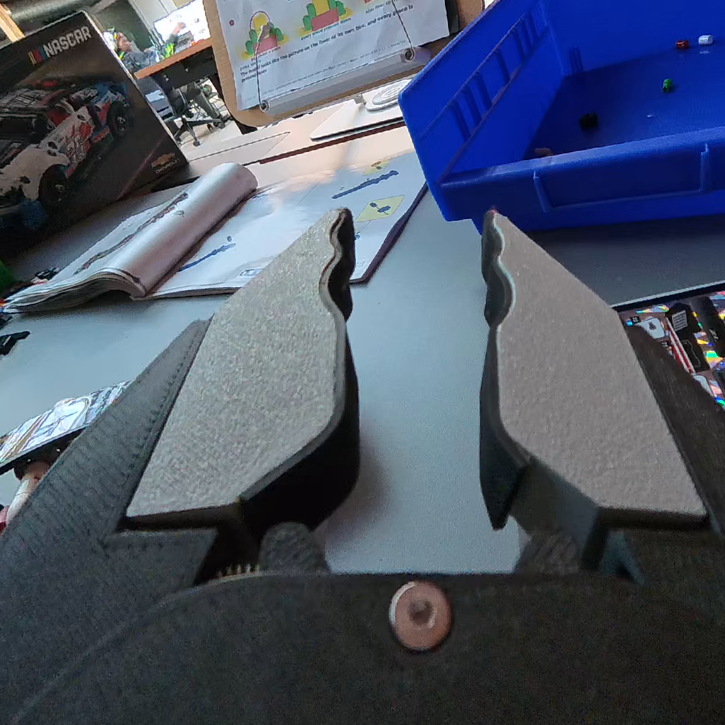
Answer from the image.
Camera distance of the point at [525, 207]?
Roughly 257 mm.

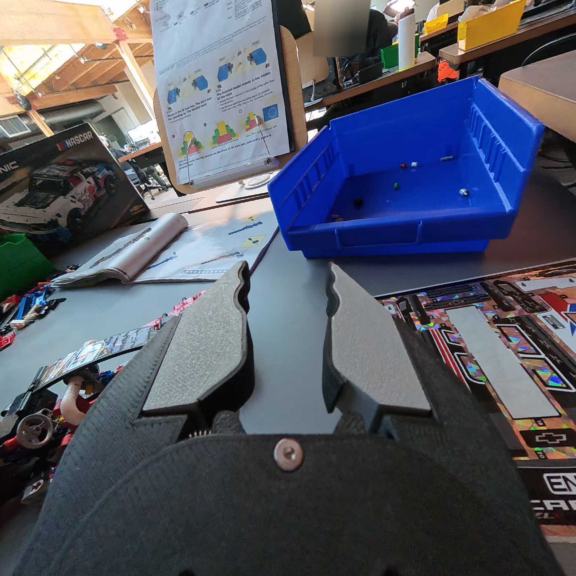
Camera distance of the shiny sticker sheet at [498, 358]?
Roughly 159 mm.

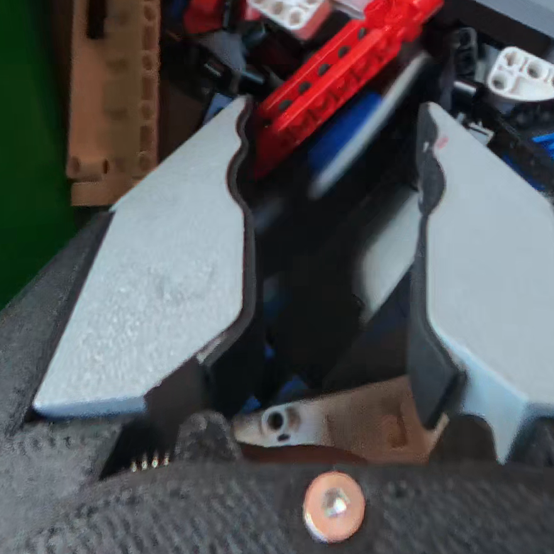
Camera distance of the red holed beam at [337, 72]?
Roughly 124 mm.

